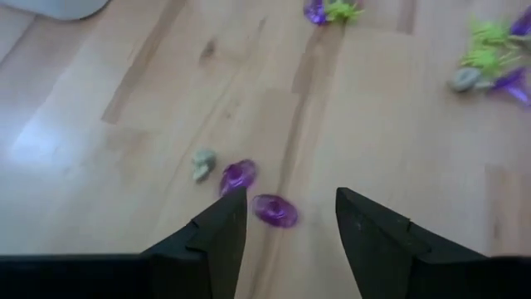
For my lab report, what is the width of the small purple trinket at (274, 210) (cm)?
1.4 cm
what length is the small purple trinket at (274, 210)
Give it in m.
0.025 m
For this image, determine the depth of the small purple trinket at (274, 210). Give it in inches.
5.4 in
